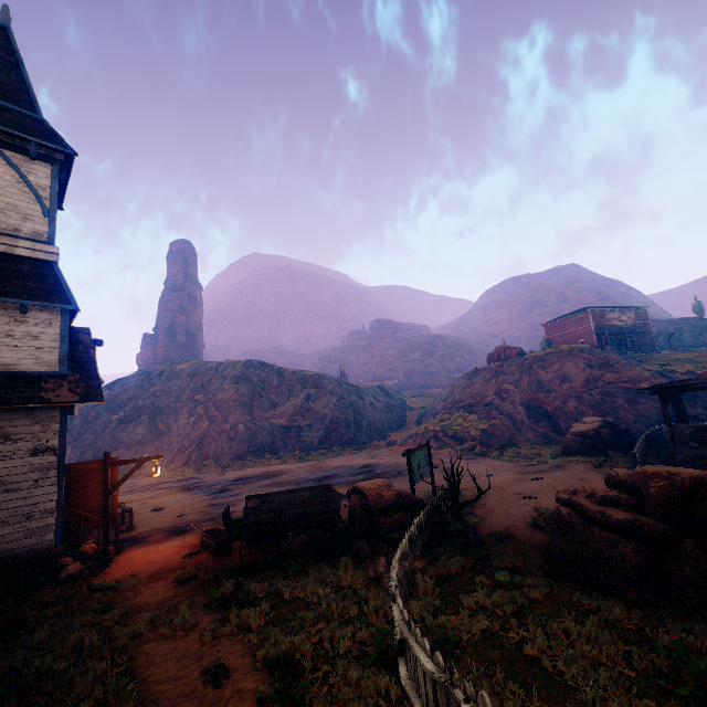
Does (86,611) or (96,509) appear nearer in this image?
(86,611)

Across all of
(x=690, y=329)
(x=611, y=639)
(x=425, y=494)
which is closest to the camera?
(x=611, y=639)

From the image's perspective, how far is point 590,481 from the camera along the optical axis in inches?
600

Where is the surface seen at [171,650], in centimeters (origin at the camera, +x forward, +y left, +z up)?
(632, 325, -531)

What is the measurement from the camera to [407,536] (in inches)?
317

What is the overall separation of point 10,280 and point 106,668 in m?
10.5

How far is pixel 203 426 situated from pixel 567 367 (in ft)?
125

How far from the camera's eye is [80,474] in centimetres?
1161

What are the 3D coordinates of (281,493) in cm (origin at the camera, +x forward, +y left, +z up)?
(1125, 230, -445)

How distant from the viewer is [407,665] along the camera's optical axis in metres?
5.05

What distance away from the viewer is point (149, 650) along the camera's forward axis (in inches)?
250

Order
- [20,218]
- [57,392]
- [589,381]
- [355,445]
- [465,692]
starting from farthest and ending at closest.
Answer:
[355,445] → [589,381] → [20,218] → [57,392] → [465,692]

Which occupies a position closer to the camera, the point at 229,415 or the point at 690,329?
the point at 229,415

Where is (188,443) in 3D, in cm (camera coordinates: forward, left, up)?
(3862, 1805, -984)

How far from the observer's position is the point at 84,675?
5.84 metres

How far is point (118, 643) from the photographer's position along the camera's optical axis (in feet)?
21.5

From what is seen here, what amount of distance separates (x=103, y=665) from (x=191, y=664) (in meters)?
1.50

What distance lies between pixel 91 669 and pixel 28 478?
6413 millimetres

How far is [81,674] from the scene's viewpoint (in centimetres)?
587

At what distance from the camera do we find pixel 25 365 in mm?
10258

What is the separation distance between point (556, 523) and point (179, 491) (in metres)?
22.6

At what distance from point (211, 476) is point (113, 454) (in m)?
21.0

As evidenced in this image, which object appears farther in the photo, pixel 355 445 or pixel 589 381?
pixel 355 445
